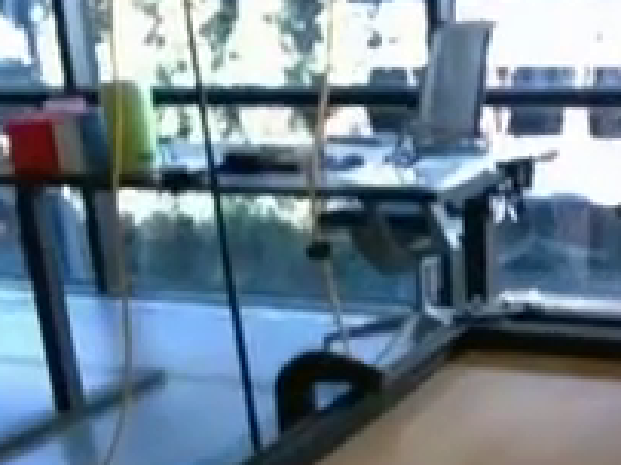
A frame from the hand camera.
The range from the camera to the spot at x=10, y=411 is 3.19 meters.
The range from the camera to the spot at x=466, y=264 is 2.48 meters.
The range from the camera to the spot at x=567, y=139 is 3.12 meters.
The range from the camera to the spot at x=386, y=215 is 2.59 meters.
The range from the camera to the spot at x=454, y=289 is 2.64 meters.
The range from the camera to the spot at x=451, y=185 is 2.10 meters.
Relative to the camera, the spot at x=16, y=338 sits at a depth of 3.93 meters.
